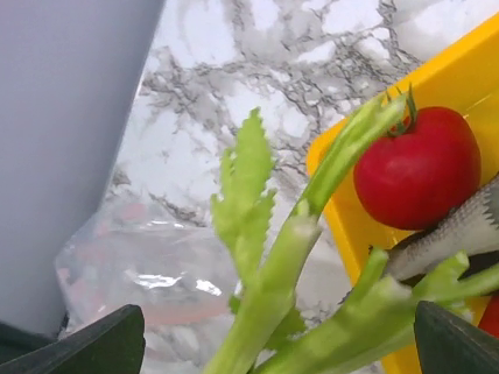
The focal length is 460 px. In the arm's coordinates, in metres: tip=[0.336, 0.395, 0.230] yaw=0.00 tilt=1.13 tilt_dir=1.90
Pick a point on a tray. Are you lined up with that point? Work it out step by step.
Tray: pixel (480, 63)
Spot straight below the gripper: (343, 313)
Offset right in the picture ≈ 0.037 m
Offset up in the picture ≈ 0.153 m
Picture right, in the arm's axes = (cos(yaw), sin(yaw)) = (cos(0.00), sin(0.00)) = (1.000, 0.000)
Picture up, in the arm's axes = (-sin(yaw), cos(yaw)) = (0.000, 1.000)
Move = offset right × picture right + offset up × picture up = 0.037 × (1.000, 0.000) + 0.153 × (0.000, 1.000) = (0.037, 0.153) m
Goal = tip + move = (0.336, 0.395) + (0.037, 0.153) = (0.373, 0.548) m
Distance to move = √(0.037² + 0.153²) = 0.157 m
Lined up (within 0.02 m)? 0.157 ≥ 0.02, so no
